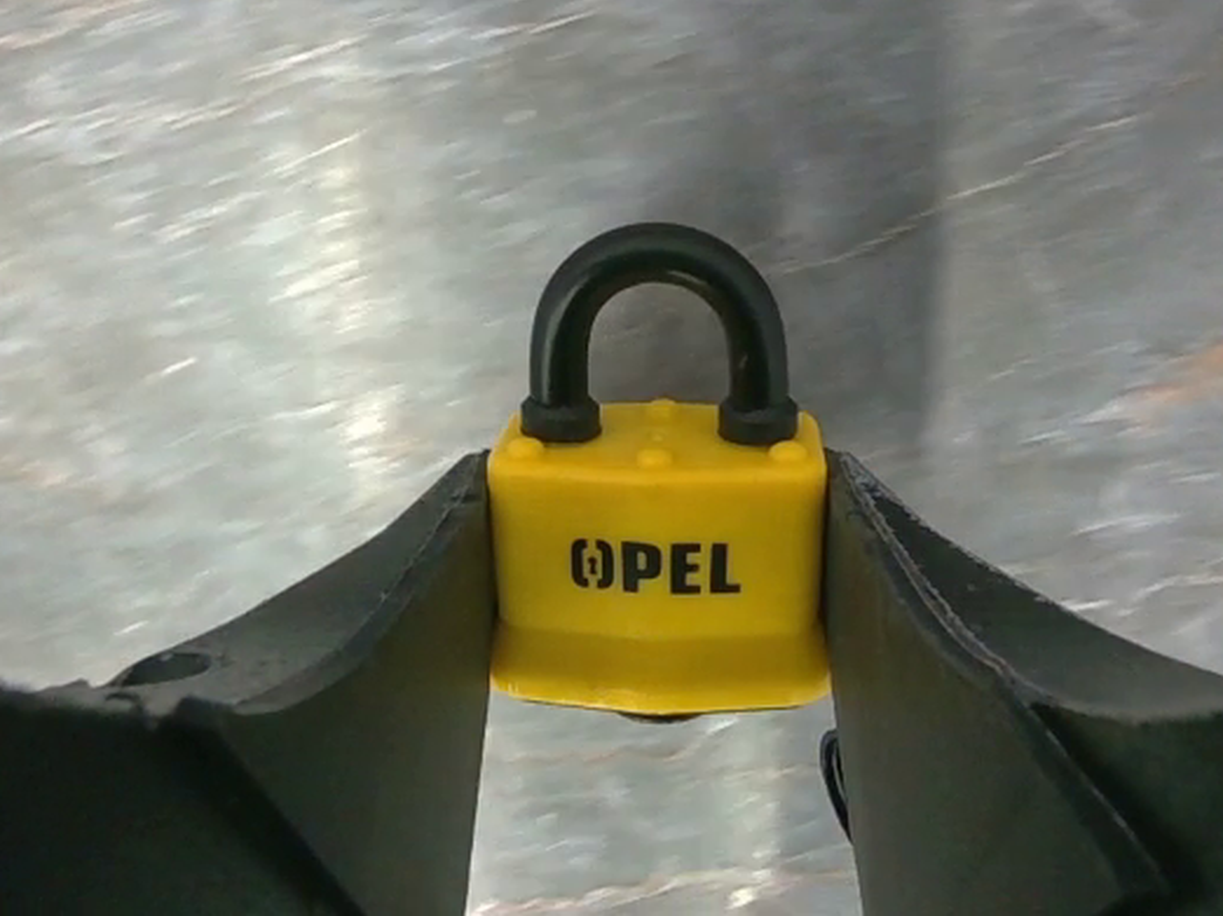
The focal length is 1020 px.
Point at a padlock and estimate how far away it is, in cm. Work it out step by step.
Location: (652, 495)
Edge pixels: (654, 225), (659, 717)
Apparent size = sqrt((659 - 654)**2 + (717 - 225)**2) = 492 px
Physical size ~ 6.4 cm
Distance from the camera = focal length * physical size / apparent size = 1020 * 6.4 / 492 = 13.3 cm
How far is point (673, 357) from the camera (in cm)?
16.4
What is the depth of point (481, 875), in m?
0.208
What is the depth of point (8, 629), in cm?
19.1
